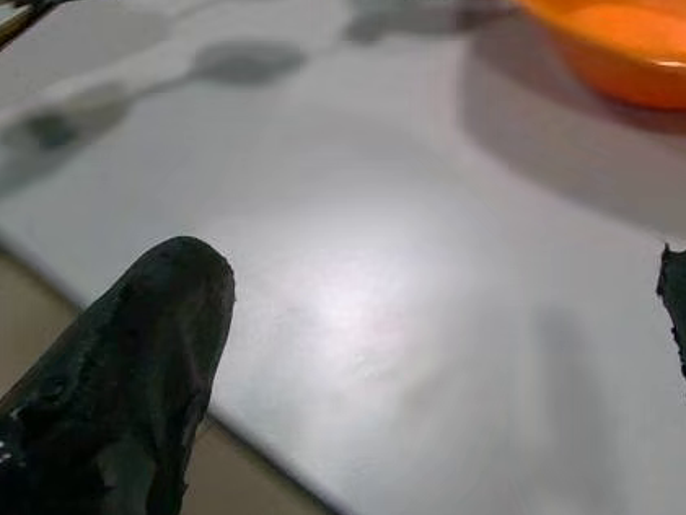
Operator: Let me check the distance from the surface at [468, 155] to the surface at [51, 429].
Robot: 23.2 centimeters
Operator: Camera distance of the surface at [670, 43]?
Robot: 31.9 centimeters
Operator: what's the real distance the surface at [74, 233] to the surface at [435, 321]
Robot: 13.8 centimeters
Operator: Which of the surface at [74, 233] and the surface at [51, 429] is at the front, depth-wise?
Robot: the surface at [51, 429]
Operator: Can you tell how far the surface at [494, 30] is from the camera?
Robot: 32.7 centimeters
